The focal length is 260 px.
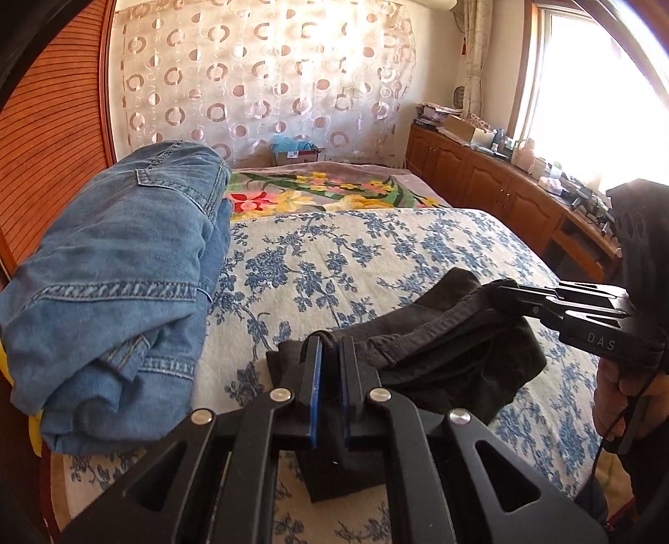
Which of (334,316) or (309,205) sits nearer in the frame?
(334,316)

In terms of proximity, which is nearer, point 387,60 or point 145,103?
point 145,103

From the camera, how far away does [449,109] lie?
1583 millimetres

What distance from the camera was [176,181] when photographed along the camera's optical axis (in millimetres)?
166

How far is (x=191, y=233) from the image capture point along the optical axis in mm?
150

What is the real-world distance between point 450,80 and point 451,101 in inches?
8.50

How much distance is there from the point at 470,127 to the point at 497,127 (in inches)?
14.66

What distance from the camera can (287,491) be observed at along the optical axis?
0.120 m

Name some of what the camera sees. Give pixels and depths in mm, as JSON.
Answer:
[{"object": "blue-flowered bed cover", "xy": [355, 260], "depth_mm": 298}, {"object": "flowered blanket", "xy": [317, 188], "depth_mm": 1097}, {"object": "black pants", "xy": [452, 347], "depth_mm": 158}]

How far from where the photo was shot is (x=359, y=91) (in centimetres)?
158.6

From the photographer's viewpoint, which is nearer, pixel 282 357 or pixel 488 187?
pixel 282 357

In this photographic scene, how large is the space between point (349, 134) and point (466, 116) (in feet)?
3.188

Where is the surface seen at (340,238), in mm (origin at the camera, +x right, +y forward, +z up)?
(10, 328, 50)

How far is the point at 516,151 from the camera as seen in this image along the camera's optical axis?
4.181 ft

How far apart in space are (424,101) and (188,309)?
2400 mm

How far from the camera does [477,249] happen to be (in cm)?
34.8

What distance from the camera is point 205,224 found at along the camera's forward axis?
17.4cm

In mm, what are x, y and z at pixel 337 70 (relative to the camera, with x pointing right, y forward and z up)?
(36, 1450, 1524)
